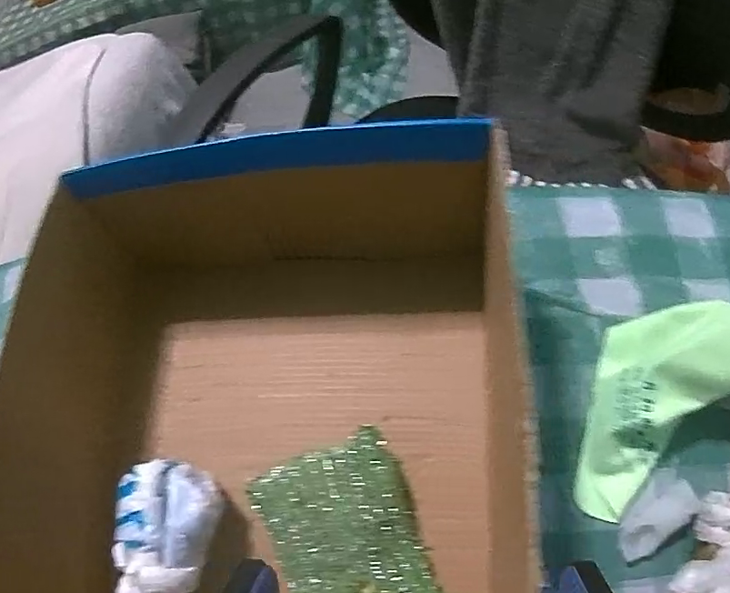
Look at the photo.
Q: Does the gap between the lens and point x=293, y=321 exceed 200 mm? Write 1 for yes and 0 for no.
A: 1
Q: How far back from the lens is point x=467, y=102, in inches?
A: Maybe 25.2 in.
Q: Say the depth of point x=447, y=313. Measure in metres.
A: Its depth is about 0.310 m.
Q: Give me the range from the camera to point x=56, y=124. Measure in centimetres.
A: About 87.4 cm from the camera.
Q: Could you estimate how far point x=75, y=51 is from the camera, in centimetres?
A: Maybe 100.4 cm.
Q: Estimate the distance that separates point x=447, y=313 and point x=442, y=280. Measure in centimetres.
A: It comes to 2.1 cm.
